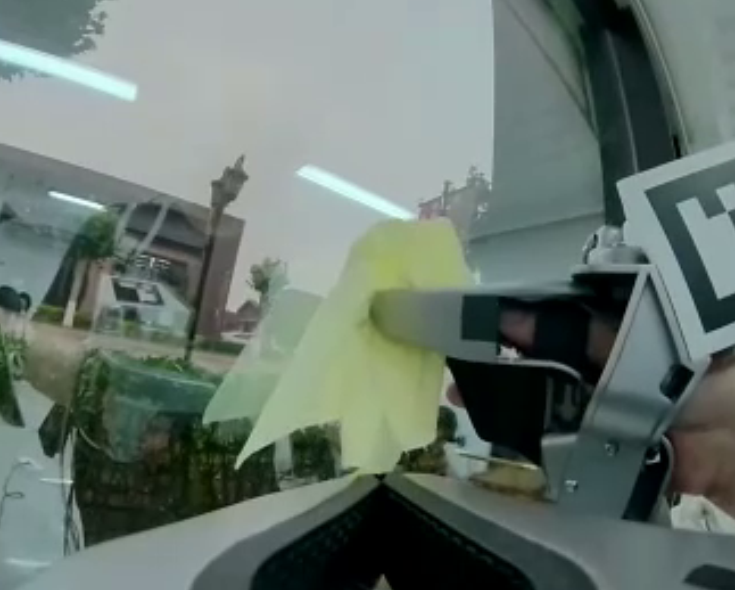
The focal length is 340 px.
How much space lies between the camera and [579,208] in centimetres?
87.6

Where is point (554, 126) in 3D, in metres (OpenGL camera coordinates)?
(0.527, 0.485, -0.858)

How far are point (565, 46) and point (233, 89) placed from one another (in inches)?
46.48

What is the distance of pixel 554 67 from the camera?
0.884 meters

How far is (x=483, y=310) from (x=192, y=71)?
43.7 centimetres

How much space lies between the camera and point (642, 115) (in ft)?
2.686

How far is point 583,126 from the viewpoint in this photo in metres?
0.937

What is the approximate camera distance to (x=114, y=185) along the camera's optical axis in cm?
31.8

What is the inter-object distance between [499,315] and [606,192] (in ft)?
3.345

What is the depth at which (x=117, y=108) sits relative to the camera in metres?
0.310

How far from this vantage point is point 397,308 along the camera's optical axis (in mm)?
161

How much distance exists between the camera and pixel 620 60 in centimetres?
89.5

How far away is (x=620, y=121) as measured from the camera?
0.861 meters

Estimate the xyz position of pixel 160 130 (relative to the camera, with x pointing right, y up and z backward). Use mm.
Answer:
(-236, 190, -341)

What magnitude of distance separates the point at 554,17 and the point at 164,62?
1.267 m

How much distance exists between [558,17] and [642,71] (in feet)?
1.158

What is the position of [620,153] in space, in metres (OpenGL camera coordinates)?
(0.747, 0.429, -0.851)

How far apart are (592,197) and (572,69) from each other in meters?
0.480
